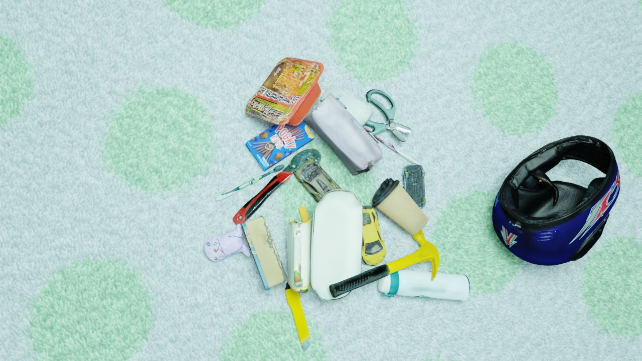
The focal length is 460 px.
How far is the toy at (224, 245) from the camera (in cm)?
110.7
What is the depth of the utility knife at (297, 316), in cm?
113.1
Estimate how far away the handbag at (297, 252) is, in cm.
106.4
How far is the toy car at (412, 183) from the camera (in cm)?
120.2
